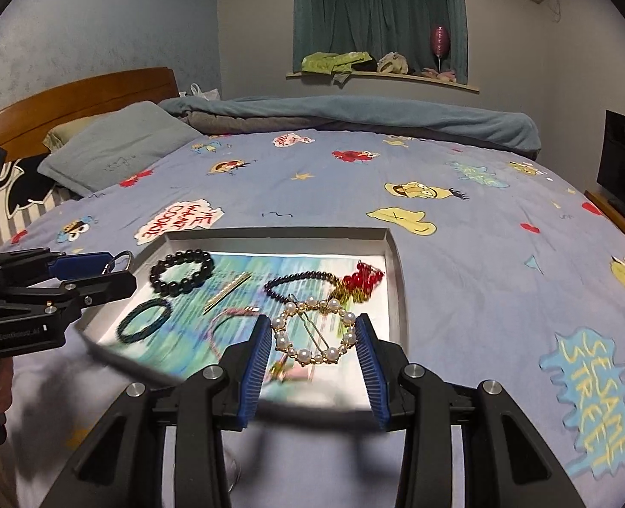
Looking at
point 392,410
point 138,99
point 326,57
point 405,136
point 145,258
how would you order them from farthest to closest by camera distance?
1. point 326,57
2. point 138,99
3. point 405,136
4. point 145,258
5. point 392,410

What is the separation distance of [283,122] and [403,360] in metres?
1.12

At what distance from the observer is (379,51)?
6.377 feet

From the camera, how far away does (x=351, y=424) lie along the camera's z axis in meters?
0.14

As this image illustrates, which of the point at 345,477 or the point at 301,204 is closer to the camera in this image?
the point at 345,477

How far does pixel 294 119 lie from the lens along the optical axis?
3.332 feet

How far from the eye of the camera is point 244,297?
0.825ft

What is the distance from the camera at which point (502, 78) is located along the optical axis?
1.35 meters

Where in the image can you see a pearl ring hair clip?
[314,331]

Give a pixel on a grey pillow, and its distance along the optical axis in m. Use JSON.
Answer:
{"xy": [113, 145], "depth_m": 0.716}

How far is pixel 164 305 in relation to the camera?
0.24 meters

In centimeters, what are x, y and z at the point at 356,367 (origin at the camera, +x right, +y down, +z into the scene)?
(3.2, 8.1, 17.6)

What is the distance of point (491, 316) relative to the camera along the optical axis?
0.20 m

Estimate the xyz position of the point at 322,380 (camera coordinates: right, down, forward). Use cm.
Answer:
(0.7, 8.8, 17.0)

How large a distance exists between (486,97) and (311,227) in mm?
2267

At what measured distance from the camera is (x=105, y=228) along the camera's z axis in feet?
1.35

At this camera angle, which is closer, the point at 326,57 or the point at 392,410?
the point at 392,410

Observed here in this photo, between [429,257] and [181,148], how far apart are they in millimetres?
1011

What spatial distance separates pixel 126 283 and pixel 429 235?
326 millimetres
